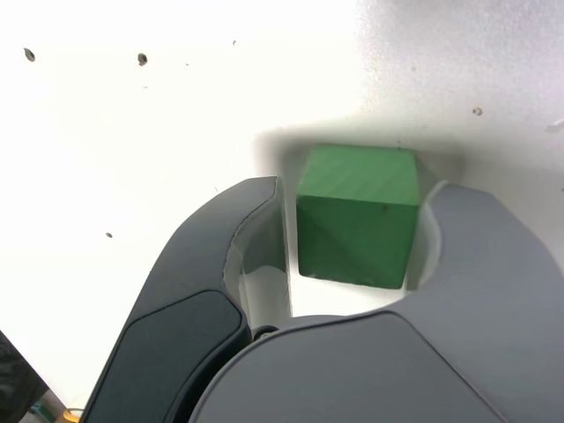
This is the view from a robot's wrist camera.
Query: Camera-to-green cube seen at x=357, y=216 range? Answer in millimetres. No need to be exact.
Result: Roughly 111 mm.
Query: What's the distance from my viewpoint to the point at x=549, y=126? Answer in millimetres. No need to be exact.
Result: Roughly 120 mm.
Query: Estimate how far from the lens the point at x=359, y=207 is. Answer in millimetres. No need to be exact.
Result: Roughly 110 mm.
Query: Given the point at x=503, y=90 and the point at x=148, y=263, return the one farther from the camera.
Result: The point at x=148, y=263.
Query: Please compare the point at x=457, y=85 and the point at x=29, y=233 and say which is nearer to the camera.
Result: The point at x=457, y=85.
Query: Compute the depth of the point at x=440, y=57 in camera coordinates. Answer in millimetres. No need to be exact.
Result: Roughly 116 mm.
